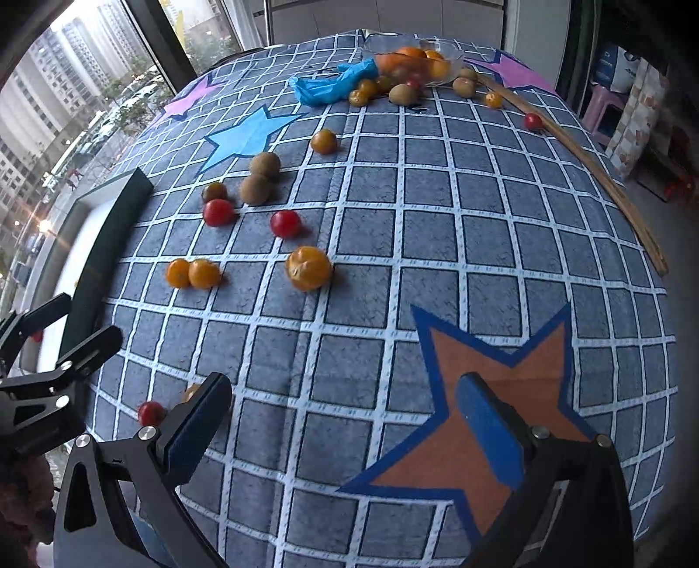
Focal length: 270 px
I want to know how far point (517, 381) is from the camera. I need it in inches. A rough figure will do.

5

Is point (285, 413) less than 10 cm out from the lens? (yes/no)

No

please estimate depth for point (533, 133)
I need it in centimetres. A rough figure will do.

19

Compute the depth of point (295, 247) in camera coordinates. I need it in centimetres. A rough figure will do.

17

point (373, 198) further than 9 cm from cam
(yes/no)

Yes

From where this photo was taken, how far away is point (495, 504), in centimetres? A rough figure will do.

9

